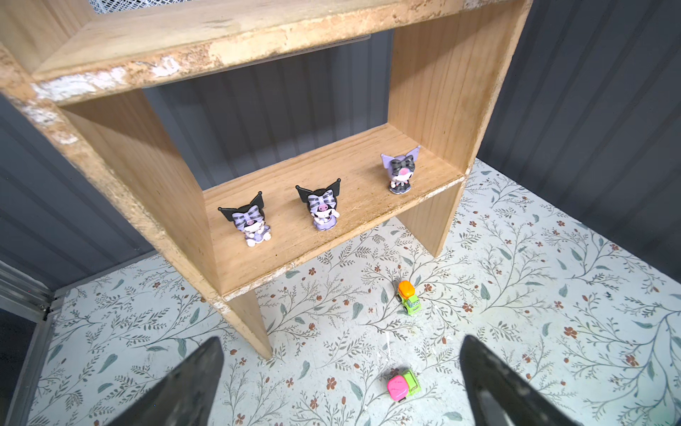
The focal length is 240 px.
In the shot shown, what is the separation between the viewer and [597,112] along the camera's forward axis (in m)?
0.502

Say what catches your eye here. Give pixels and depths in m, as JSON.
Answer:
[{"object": "floral mat", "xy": [552, 295], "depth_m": 0.455}, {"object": "pink-and-green car", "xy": [403, 385], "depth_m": 0.351}]

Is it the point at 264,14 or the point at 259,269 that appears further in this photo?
the point at 259,269

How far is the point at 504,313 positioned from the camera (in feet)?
1.442

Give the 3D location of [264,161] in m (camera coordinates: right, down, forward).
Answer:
(-0.201, -0.126, 0.625)

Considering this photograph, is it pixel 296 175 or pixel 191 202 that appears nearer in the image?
pixel 191 202

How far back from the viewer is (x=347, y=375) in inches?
15.50

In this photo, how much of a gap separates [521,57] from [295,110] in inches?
22.32

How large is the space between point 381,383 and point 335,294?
6.42 inches

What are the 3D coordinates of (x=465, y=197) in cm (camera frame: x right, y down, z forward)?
(33.3, -3.8, 63.9)

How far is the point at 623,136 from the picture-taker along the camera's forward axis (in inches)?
18.94

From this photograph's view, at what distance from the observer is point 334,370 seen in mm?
400

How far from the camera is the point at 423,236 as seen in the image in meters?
0.533

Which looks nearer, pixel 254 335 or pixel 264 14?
pixel 264 14

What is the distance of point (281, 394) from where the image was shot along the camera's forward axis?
384 millimetres

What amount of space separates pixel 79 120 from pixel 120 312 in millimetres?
528

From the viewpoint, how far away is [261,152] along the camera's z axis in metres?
0.607

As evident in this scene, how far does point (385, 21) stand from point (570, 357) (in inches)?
21.02
